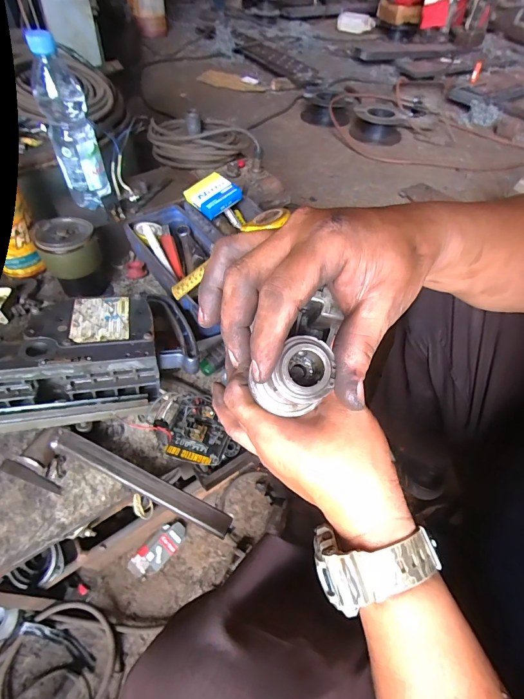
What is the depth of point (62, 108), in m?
0.542
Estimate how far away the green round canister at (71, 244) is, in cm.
56.1
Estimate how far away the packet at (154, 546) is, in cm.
66.7
